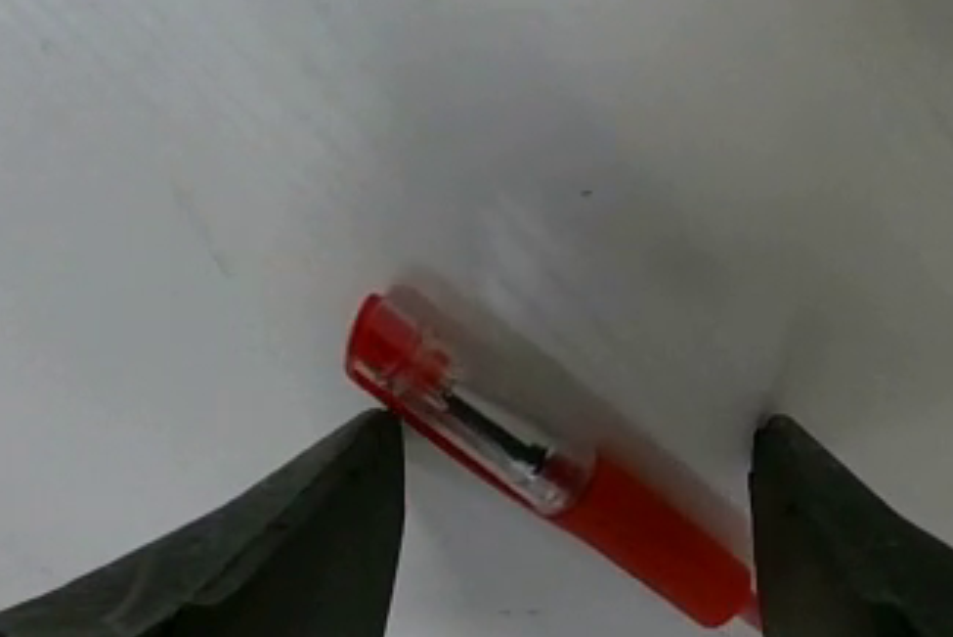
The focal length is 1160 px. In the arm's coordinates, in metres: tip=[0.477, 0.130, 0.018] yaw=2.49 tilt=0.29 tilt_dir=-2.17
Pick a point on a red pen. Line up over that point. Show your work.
Red pen: pixel (564, 479)
Where the gripper would land: (572, 436)
Gap right in the image ≈ -0.001 m
Gap up in the image ≈ -0.005 m
Image right, in the arm's axes = (cos(yaw), sin(yaw)) = (cos(2.49), sin(2.49)) = (-0.795, 0.606)
Image up, in the arm's axes = (-sin(yaw), cos(yaw)) = (-0.606, -0.795)
Move = gap right * image right + gap up * image up = -0.001 * (-0.795, 0.606) + (-0.005) * (-0.606, -0.795) = (0.004, 0.003) m
Target = tip + move = (0.477, 0.130) + (0.004, 0.003) = (0.481, 0.133) m
Length of the move = sqrt(0.004^2 + 0.003^2) = 0.005 m
Lined up before the move (within 0.02 m)? 0.005 < 0.02, so yes
